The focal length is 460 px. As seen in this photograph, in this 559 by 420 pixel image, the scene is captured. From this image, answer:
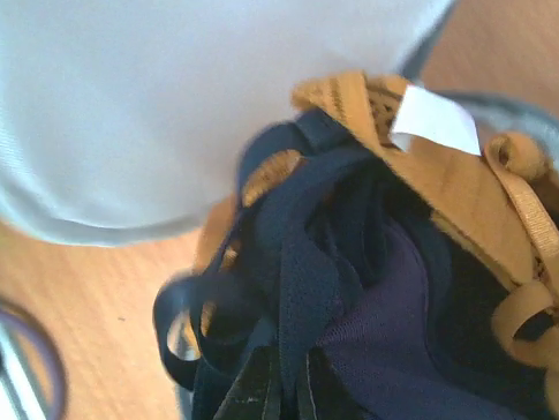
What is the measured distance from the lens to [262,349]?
87 millimetres

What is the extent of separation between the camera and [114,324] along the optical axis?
268mm

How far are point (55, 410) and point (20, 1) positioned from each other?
267 millimetres

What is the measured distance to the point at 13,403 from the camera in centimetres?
28.2

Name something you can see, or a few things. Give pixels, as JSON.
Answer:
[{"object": "bra", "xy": [436, 316]}, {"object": "white label", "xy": [433, 120]}]

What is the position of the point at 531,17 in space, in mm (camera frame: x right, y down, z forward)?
(126, -96, 223)

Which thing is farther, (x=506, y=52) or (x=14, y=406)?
(x=14, y=406)

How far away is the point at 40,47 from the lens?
0.274 ft

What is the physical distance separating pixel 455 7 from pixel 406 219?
15.6 cm

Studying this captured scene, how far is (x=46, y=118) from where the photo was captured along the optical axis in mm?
92

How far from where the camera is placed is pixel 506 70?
0.224 metres

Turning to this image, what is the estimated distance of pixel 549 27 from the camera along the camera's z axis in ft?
0.723

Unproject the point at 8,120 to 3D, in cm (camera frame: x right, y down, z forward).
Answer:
(-5.2, -1.7, 8.7)

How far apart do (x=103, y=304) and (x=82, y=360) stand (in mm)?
37

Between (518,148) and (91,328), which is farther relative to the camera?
(91,328)

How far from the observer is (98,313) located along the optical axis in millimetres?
271

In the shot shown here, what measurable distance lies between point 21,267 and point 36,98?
0.776ft
